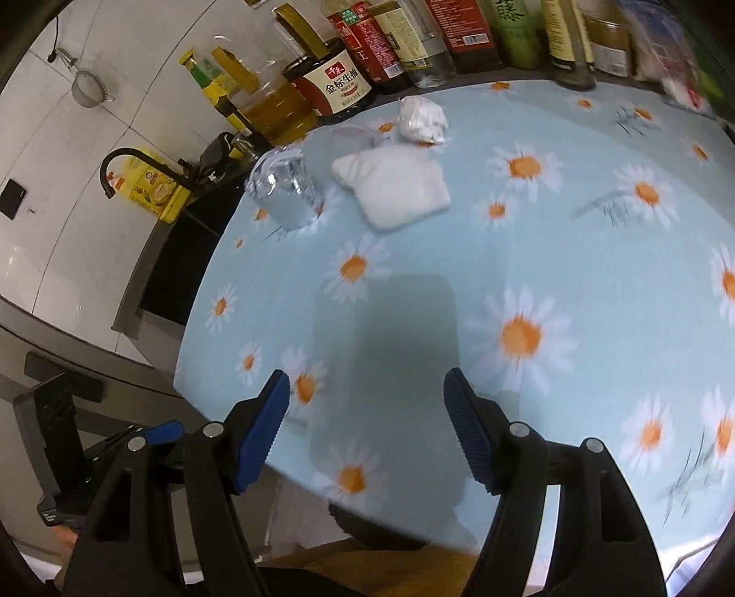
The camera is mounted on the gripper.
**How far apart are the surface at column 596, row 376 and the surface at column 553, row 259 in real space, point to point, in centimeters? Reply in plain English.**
The distance of the surface at column 596, row 376 from the surface at column 553, row 259 is about 7.4cm.

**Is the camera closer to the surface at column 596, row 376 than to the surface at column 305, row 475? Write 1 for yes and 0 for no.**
1

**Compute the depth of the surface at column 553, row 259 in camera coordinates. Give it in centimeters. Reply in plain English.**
The surface at column 553, row 259 appears at a camera distance of 14.2cm.

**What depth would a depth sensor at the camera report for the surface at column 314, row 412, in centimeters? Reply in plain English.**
The photo places the surface at column 314, row 412 at a depth of 18.6cm.

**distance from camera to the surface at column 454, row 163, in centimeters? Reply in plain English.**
Relative to the camera, the surface at column 454, row 163 sits at a depth of 21.0cm.

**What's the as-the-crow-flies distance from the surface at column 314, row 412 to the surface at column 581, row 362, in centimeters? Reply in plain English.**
The actual distance between the surface at column 314, row 412 and the surface at column 581, row 362 is close to 17.2cm.

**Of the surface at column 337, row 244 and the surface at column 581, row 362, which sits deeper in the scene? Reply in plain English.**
Of the surface at column 337, row 244 and the surface at column 581, row 362, the camera is farther from the surface at column 337, row 244.

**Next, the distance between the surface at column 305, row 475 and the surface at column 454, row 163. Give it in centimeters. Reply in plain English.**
The surface at column 305, row 475 and the surface at column 454, row 163 are 27.1cm apart.

